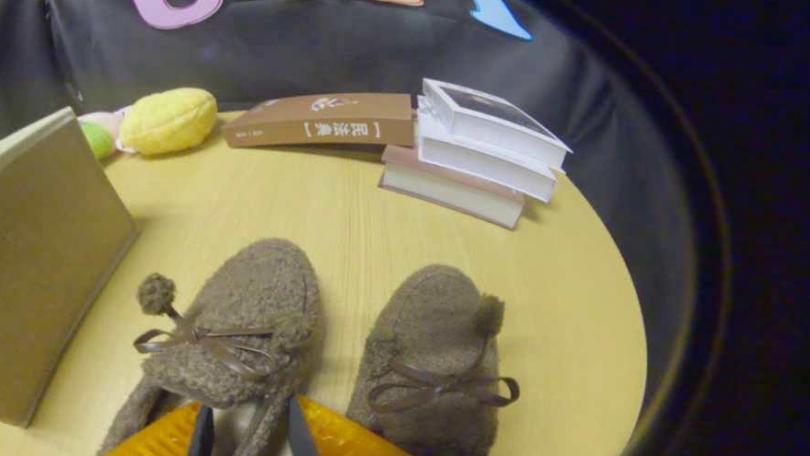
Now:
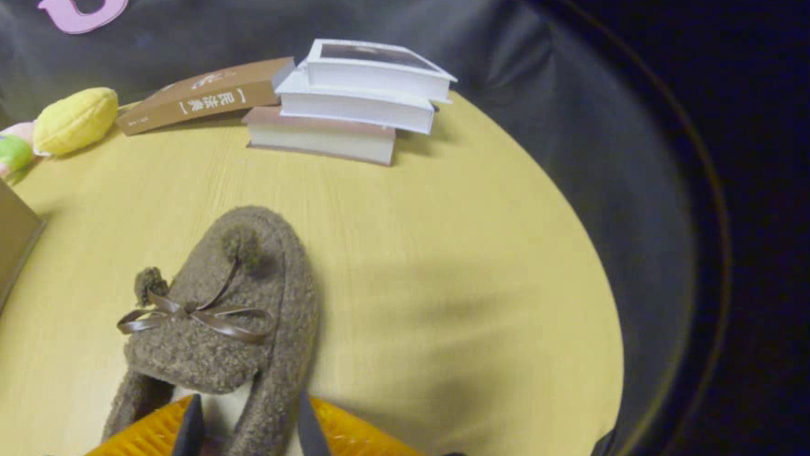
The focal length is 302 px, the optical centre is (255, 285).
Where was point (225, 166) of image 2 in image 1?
[362, 203]
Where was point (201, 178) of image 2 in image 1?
[337, 212]
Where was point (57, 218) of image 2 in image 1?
[155, 226]
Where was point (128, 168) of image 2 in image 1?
[243, 184]
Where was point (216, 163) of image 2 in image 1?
[351, 198]
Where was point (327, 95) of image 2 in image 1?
[466, 148]
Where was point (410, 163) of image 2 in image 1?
[525, 228]
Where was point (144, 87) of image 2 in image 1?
[237, 98]
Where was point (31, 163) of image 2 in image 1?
[110, 157]
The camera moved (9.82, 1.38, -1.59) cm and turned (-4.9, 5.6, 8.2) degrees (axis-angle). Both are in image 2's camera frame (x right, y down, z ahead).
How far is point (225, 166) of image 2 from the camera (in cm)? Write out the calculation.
Match in image 1: (362, 203)
Lens distortion: too large to triangulate
Estimated depth ≈ 30.5 cm
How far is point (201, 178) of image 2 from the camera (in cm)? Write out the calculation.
Match in image 1: (337, 212)
Lens distortion: too large to triangulate
Estimated depth ≈ 30.2 cm
